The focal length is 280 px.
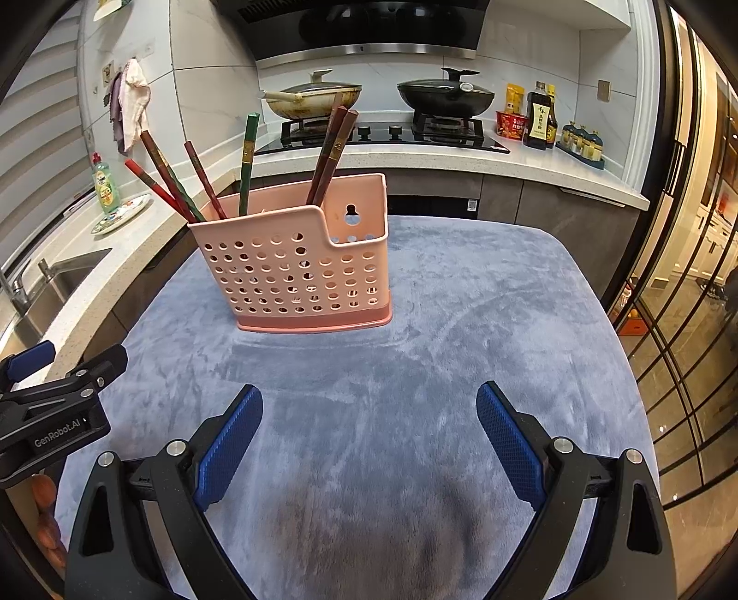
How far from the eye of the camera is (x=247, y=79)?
80.1 cm

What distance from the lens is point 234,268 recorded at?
25.5 centimetres

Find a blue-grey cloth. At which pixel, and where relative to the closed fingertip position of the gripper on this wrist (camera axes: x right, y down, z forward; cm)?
(438, 323), offset (7.2, -2.2, 17.4)

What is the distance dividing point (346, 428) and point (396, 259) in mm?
243

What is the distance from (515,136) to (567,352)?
996 millimetres

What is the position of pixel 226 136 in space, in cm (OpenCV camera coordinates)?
(-50.9, -61.2, 77.6)

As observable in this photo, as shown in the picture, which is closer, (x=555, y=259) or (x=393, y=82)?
(x=555, y=259)

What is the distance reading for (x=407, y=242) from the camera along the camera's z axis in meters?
0.423

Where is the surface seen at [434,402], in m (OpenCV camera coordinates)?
(0.055, 0.080, 0.237)

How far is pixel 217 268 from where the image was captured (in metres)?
0.257

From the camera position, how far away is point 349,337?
0.978 feet

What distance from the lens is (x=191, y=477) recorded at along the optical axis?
0.061 metres

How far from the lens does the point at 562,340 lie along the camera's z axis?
271 mm

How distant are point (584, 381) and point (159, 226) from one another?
2.286ft

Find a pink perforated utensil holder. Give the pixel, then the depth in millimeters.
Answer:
[300,273], 253 millimeters

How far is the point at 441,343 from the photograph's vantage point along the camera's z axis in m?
0.282

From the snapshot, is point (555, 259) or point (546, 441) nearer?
point (546, 441)

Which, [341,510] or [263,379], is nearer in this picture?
[341,510]

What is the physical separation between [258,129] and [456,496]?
1.326 m
